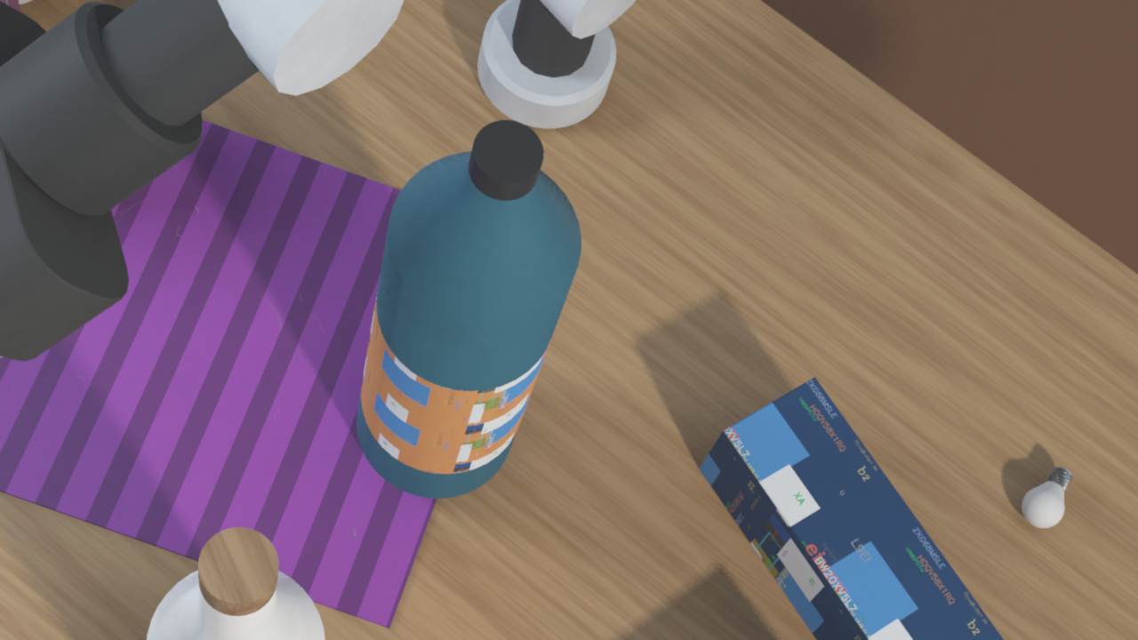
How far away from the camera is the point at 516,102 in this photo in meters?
1.174

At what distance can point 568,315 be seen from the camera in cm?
114.7

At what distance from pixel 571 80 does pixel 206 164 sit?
21.9 centimetres

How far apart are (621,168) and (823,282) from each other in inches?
5.48

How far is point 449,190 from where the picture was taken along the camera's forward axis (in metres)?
0.853

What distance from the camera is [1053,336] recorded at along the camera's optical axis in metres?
1.193

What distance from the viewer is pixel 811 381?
1085 millimetres

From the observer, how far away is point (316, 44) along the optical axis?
2.361ft

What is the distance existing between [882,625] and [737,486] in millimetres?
111

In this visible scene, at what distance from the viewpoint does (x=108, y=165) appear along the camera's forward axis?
0.742 metres

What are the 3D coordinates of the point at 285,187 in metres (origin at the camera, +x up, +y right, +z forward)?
(0.077, -0.165, 1.150)

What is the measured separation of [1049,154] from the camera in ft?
6.980

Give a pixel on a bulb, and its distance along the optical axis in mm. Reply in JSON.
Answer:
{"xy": [1047, 500], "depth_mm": 1120}

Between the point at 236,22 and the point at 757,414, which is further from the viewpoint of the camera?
the point at 757,414

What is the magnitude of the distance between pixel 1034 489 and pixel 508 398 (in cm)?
33.9

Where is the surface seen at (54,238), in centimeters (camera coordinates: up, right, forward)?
(3.0, -19.3, 74.1)

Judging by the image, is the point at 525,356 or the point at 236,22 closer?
the point at 236,22

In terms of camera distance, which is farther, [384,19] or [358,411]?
[358,411]
